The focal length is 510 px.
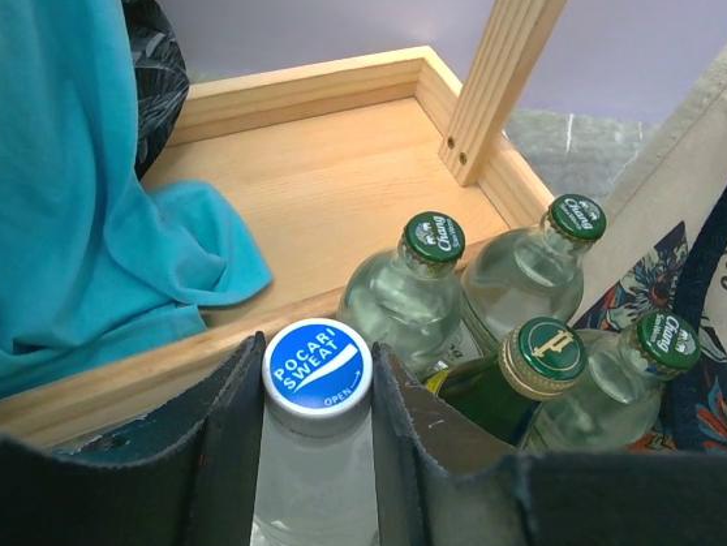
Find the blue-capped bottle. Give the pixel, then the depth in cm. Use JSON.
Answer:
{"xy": [315, 490], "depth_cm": 16.1}

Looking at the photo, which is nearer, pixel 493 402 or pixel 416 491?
pixel 416 491

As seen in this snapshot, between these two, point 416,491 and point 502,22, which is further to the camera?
point 502,22

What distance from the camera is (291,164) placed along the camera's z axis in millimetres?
452

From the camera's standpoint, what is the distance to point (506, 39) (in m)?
0.37

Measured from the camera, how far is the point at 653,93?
0.56 metres

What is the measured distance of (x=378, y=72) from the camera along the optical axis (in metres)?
0.48

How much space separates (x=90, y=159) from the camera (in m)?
0.32

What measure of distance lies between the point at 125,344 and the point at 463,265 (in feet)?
0.76

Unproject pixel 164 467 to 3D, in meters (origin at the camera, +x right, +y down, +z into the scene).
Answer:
(-0.024, 0.024, 0.061)

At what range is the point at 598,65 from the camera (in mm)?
529

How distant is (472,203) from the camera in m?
0.46

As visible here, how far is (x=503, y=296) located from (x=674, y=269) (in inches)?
3.51

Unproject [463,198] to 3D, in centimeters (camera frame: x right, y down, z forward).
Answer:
(8.9, -6.6, 46.4)

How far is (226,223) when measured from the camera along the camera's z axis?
38.1cm

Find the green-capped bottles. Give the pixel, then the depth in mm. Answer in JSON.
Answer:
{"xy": [412, 295], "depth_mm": 241}

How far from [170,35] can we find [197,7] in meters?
0.06

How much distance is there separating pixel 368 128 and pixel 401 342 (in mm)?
295

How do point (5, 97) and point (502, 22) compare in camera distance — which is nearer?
point (5, 97)
